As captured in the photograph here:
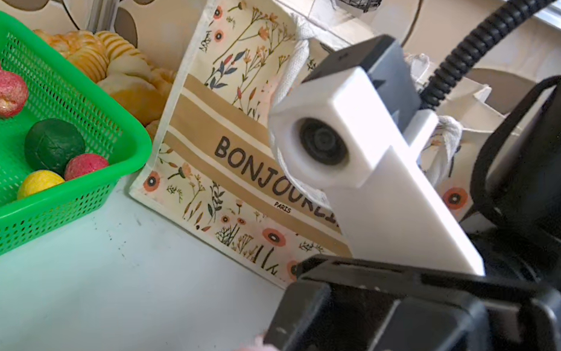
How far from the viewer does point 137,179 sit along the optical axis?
1.728 ft

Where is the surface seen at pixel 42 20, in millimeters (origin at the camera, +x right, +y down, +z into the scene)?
(-440, -268, 686)

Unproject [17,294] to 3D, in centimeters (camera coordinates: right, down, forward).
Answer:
(-24.7, 10.3, 35.9)

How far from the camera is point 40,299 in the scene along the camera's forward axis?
36.6cm

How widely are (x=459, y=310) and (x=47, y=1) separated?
80.4cm

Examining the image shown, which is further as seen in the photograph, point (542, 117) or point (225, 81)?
point (225, 81)

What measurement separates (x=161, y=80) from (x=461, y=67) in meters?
0.64

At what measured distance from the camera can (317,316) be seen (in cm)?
15.0

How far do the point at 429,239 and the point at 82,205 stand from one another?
0.39m

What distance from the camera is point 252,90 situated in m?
0.43

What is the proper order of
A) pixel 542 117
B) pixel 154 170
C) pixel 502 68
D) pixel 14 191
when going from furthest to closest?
pixel 502 68 → pixel 154 170 → pixel 14 191 → pixel 542 117

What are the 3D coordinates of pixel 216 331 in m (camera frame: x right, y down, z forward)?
(-0.071, 0.155, 0.438)

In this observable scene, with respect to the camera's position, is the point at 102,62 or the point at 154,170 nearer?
the point at 154,170

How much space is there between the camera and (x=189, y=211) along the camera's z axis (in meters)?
0.53

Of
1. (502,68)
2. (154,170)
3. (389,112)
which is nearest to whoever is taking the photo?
(389,112)

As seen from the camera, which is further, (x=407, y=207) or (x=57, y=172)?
(x=57, y=172)

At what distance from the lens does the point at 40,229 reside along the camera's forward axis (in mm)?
390

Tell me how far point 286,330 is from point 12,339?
1.010ft

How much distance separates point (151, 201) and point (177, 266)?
97 mm

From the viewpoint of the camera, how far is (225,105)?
0.45 m

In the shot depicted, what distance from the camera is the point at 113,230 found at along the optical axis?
18.50 inches

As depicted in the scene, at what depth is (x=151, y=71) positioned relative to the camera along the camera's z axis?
710 millimetres

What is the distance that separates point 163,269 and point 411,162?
0.39 metres
